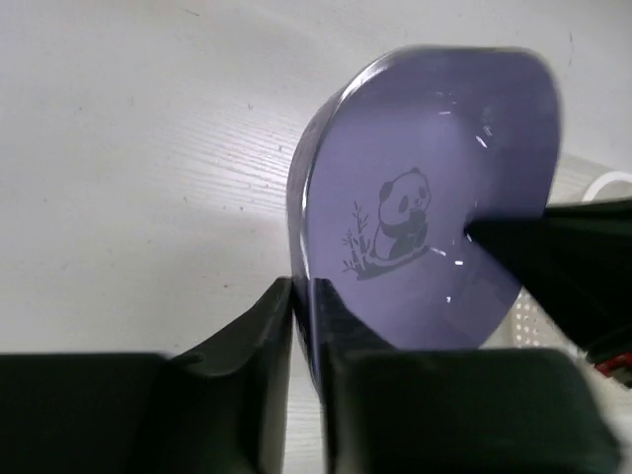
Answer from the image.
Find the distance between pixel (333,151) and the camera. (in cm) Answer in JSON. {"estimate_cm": 16}
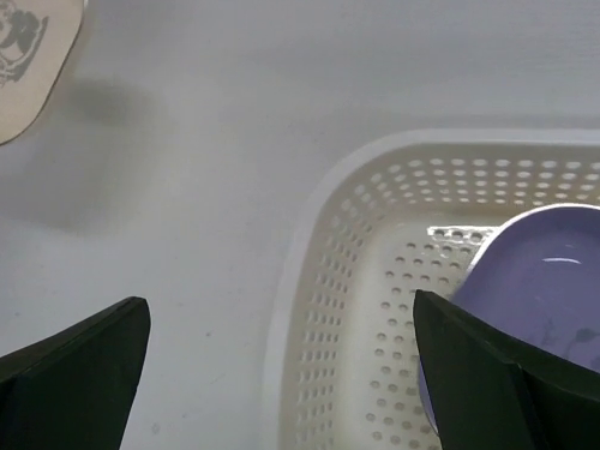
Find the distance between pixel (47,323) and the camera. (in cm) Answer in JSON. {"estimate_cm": 41}
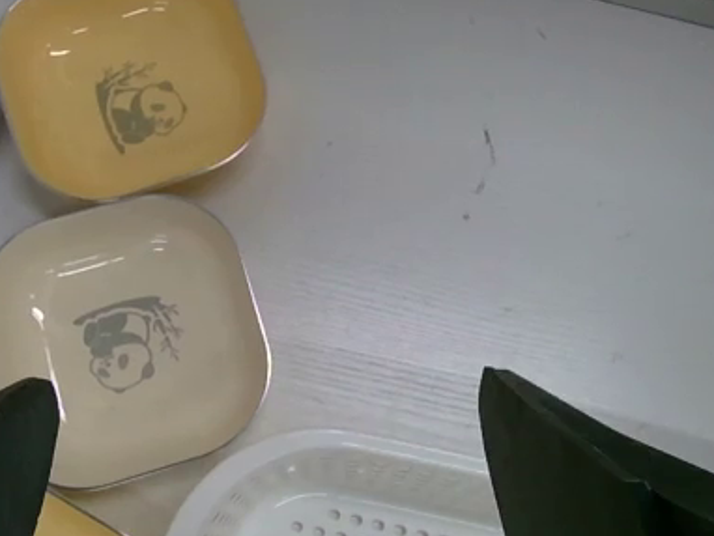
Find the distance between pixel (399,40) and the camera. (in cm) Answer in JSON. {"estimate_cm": 47}
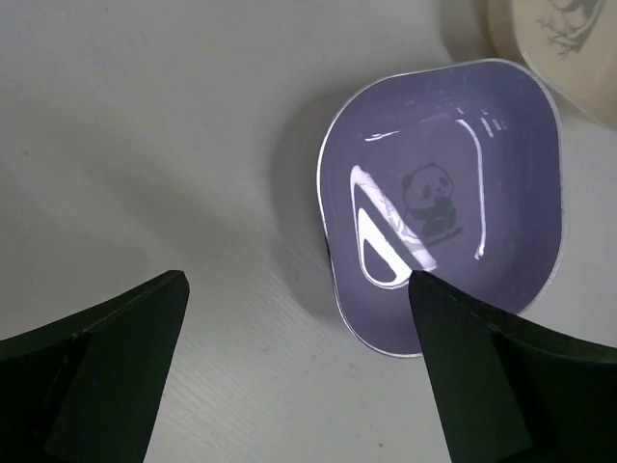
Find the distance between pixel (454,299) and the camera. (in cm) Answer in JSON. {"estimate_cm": 11}
